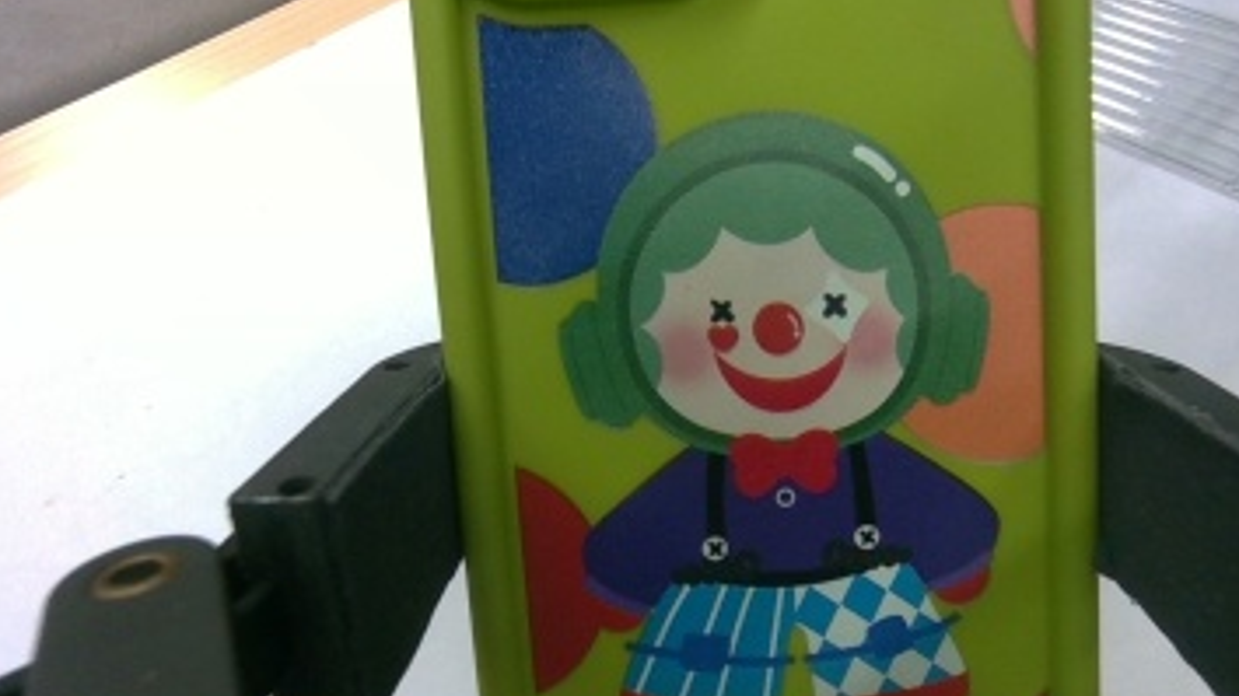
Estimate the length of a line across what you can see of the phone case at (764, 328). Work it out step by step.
Physical size: about 6.8 cm
Endpoints: (446, 331), (1090, 325)
Size in the image = sqrt((1090 - 446)^2 + (331 - 325)^2) = 644 px
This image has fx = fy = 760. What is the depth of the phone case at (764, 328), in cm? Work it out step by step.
Depth = focal length * physical size / size in the image = 760 * 6.8 / 644 = 8.0 cm
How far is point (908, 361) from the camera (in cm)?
8.1
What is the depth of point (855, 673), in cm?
8.4
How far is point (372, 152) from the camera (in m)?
0.295
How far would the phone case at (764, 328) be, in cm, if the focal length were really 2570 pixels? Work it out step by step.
Depth = focal length * physical size / size in the image = 2570 * 6.8 / 644 = 27.1 cm
